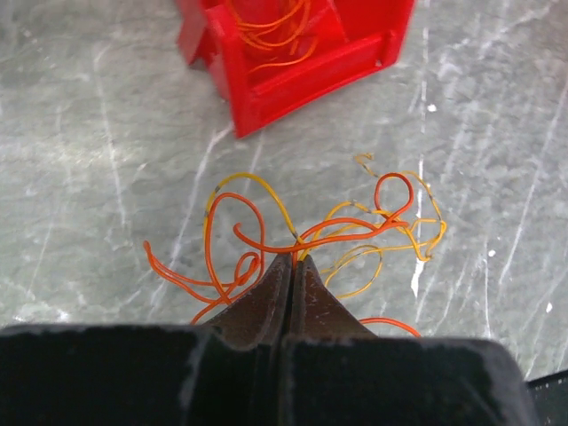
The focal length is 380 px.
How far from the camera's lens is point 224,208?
24.5 centimetres

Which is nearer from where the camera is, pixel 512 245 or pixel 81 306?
pixel 81 306

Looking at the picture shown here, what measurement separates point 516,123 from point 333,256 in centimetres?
21.4

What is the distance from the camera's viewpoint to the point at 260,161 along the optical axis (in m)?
0.251

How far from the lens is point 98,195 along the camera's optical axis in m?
0.220

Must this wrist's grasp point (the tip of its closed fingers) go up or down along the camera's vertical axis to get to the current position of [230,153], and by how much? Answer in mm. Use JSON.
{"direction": "up", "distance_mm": 55}

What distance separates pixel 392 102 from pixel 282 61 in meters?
0.093

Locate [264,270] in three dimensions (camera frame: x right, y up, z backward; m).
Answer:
(-0.013, -0.038, -0.255)

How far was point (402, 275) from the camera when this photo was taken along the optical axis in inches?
11.72

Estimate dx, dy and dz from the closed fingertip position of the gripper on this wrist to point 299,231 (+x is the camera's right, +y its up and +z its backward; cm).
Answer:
(0.6, 0.6, -11.5)

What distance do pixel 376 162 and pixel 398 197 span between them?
0.033 meters

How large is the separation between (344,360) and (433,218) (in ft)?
0.972

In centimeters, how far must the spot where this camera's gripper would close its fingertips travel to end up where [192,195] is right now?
11.1

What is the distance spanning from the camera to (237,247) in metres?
0.250

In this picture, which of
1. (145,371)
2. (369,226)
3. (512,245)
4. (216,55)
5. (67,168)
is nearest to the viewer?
(145,371)

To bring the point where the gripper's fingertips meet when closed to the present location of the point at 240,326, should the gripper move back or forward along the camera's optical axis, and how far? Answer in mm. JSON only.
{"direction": "back", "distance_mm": 70}

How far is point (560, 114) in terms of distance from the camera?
0.350 metres

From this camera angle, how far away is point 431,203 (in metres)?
0.303

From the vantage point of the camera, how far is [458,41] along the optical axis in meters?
0.300

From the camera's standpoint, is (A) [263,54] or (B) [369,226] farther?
(B) [369,226]

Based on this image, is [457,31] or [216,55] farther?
[457,31]

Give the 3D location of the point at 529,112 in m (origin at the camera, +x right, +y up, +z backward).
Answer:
(0.226, 0.093, -0.335)

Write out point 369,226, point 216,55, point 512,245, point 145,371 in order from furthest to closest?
point 512,245, point 369,226, point 216,55, point 145,371

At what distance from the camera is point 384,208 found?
11.29 inches

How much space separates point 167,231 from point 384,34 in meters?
0.175

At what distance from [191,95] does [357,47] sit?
0.334 ft

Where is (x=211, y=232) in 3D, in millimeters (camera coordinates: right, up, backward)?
(-45, -12, -243)
